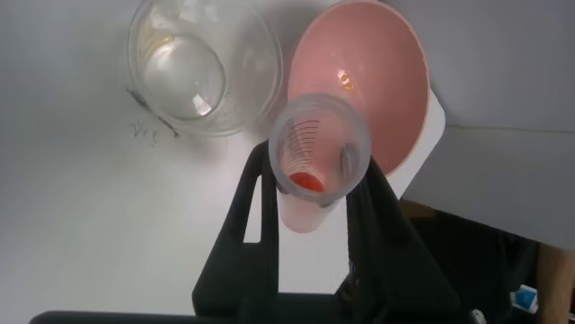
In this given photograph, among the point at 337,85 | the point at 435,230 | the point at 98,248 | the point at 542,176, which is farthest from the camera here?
the point at 435,230

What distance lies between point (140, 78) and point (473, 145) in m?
0.422

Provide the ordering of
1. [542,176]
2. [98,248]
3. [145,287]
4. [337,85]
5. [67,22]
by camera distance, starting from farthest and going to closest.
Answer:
1. [542,176]
2. [337,85]
3. [145,287]
4. [98,248]
5. [67,22]

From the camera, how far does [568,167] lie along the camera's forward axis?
1.056ft

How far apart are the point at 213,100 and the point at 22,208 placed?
160 mm

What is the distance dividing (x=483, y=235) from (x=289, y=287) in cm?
66.5

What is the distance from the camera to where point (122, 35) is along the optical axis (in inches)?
8.56

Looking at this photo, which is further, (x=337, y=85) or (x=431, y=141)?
(x=431, y=141)

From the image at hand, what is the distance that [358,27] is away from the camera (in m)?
0.257

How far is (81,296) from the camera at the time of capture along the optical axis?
233mm

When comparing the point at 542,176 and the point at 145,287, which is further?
the point at 542,176

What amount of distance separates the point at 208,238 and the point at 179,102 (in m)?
0.125

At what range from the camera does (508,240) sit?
2.374 feet

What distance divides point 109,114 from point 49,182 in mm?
64

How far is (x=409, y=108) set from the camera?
28.2 centimetres

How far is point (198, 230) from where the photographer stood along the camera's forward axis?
26.7 cm

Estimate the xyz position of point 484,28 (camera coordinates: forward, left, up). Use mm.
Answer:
(272, -188, 129)

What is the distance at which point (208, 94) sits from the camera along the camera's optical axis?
0.251 m

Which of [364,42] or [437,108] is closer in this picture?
[364,42]

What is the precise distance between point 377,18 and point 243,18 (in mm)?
116

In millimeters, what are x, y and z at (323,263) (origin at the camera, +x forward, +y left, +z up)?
(341, -45, -114)

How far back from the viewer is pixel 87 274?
23.3 cm

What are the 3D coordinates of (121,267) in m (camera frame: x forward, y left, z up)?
(0.243, 0.137, -0.086)
